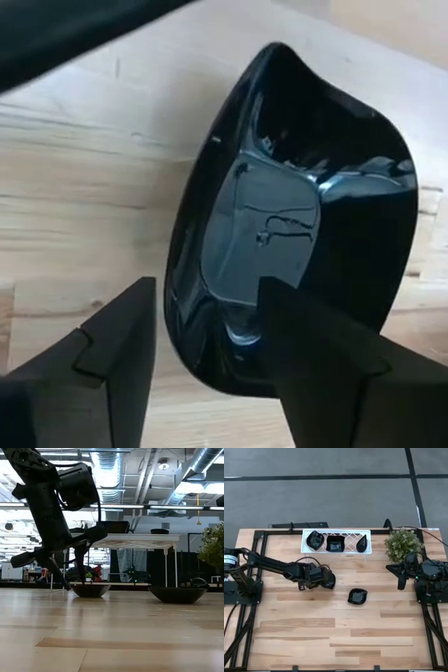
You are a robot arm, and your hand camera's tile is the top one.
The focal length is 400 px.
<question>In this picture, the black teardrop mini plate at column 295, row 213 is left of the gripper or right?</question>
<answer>right</answer>
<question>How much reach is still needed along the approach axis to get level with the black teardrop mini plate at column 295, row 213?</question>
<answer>around 1.7 centimetres</answer>
